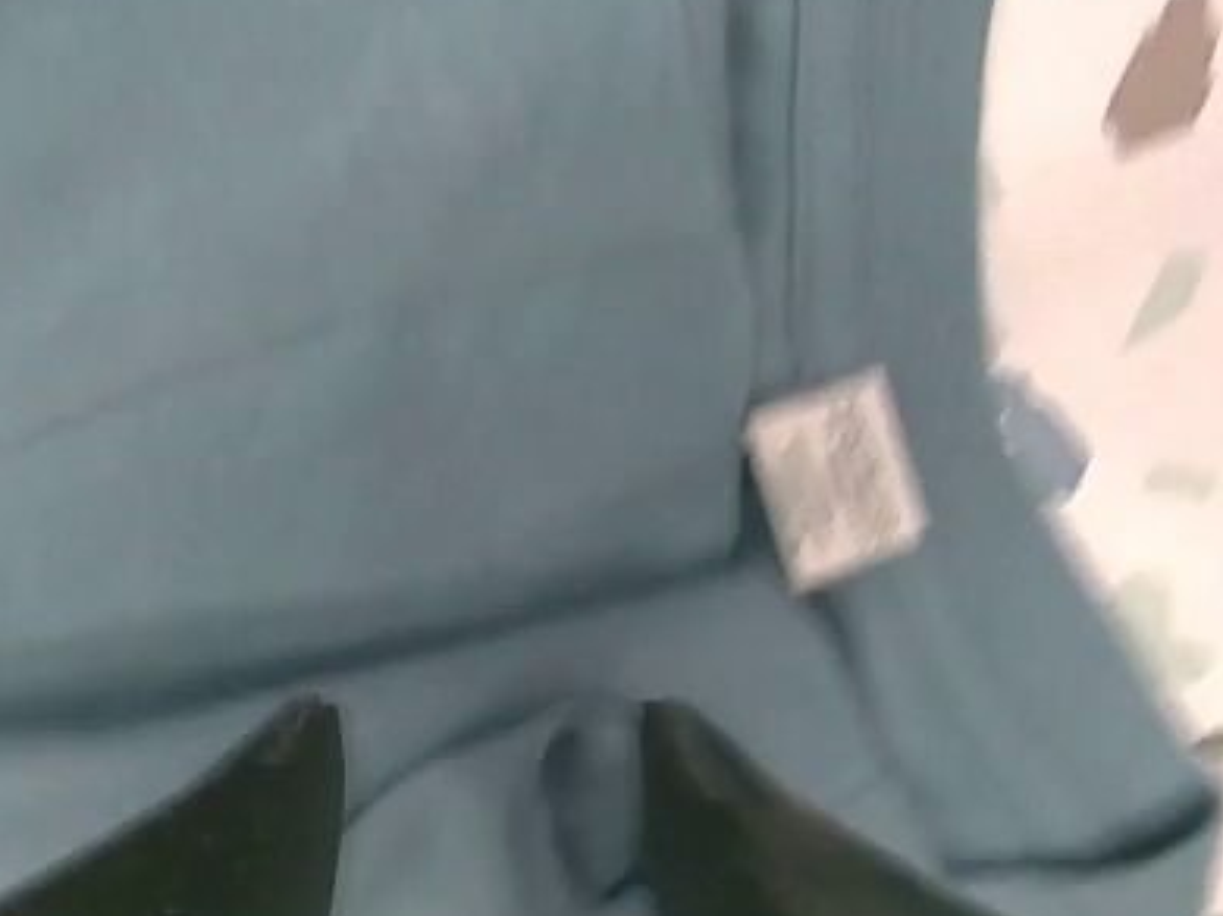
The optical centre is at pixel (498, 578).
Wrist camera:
Give three numbers, x, y, z, in inches: the position of the white label relative to the camera, with axes x right, y down, z forward.
(2.0, -0.7, 7.2)
